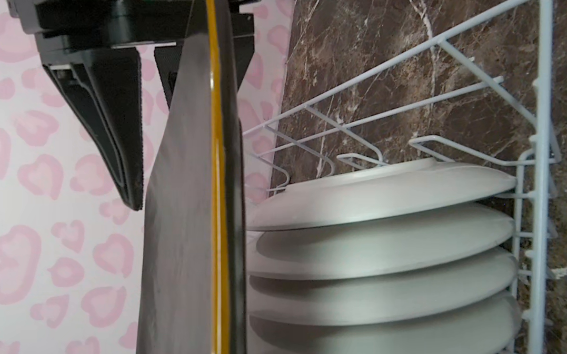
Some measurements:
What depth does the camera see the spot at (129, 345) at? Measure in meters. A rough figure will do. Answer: about 0.50 meters
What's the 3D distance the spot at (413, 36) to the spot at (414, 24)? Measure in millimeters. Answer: about 13 millimeters
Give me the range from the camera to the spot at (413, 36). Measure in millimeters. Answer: about 435 millimeters
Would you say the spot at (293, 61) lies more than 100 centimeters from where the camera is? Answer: no
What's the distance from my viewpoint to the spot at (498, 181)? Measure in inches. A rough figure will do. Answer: about 9 inches
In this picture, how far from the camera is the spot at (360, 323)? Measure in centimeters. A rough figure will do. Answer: about 19 centimeters
